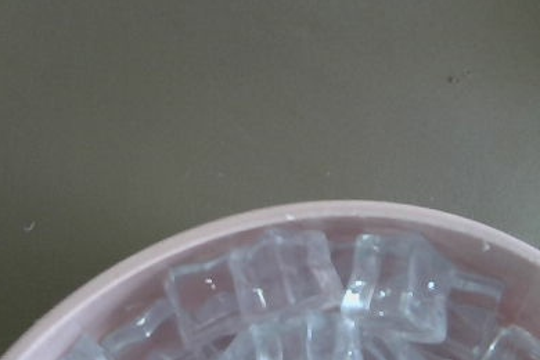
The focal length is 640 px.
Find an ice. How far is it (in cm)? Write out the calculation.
Location: (400, 279)
Edge pixels: (352, 272), (446, 294)
Span in the image = √((446 − 352)² + (294 − 272)²) = 97 px
Real span ≈ 2.5 cm
Distance from the camera = focal length × real span ÷ span in the image = 640 × 2.5 ÷ 97 = 16.5 cm
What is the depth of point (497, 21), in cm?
25.6
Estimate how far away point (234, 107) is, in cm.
24.1
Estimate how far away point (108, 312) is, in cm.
18.3
